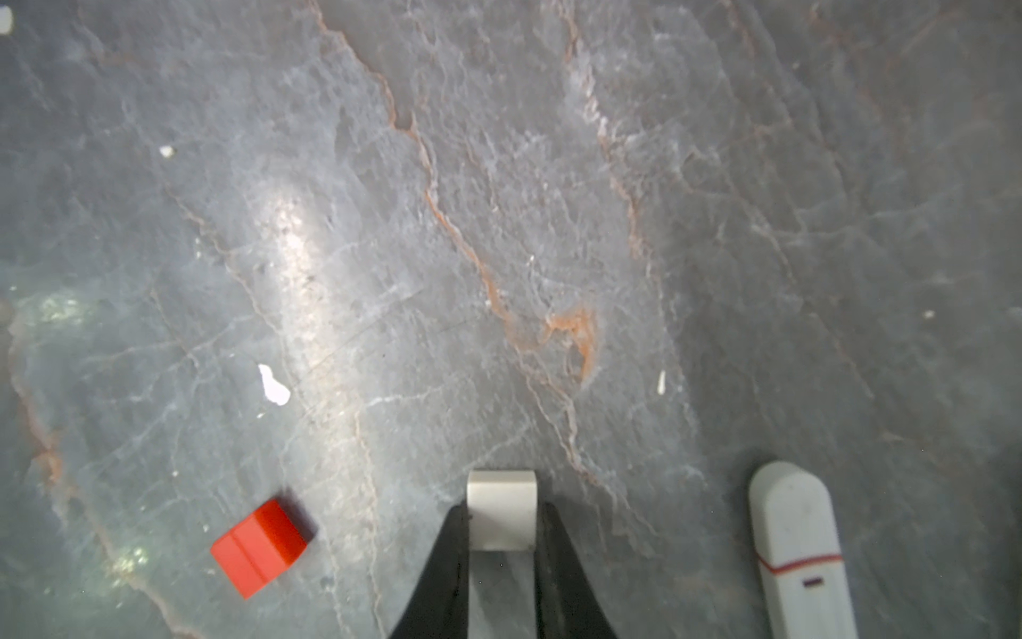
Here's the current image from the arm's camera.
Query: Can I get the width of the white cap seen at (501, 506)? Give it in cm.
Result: 1.8cm wide.
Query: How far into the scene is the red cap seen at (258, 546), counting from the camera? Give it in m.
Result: Maybe 0.091m.
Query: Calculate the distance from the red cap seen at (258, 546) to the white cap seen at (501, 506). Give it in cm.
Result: It comes to 6.3cm.
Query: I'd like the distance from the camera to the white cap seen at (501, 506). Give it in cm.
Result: About 9.1cm.
